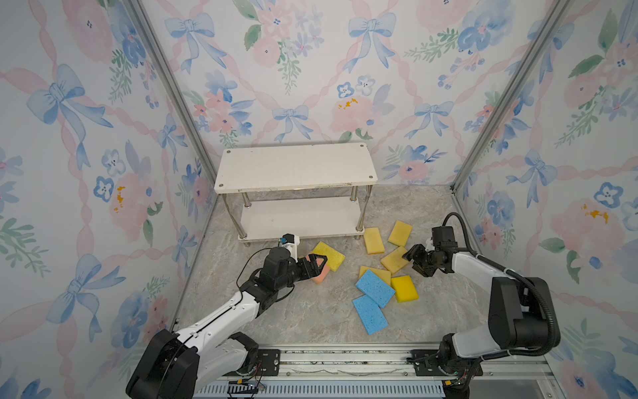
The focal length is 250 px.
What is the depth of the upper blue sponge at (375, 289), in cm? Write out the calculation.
Physical size: about 12.2 cm
Endpoints: (361, 277), (389, 301)
Apparent size = sqrt((389 - 361)^2 + (301 - 277)^2) = 37 px
Distance = focal length * physical size / apparent size = 250 * 12.2 / 37 = 82.4 cm
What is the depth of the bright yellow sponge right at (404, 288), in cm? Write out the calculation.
Physical size: about 9.0 cm
Endpoints: (399, 276), (409, 300)
Apparent size = sqrt((409 - 399)^2 + (300 - 276)^2) = 26 px
Distance = focal length * physical size / apparent size = 250 * 9.0 / 26 = 86.5 cm
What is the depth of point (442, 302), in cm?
87.7
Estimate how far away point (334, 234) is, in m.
0.983
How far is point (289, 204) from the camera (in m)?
1.065
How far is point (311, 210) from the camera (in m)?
1.065
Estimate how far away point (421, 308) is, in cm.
86.6
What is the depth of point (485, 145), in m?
1.044
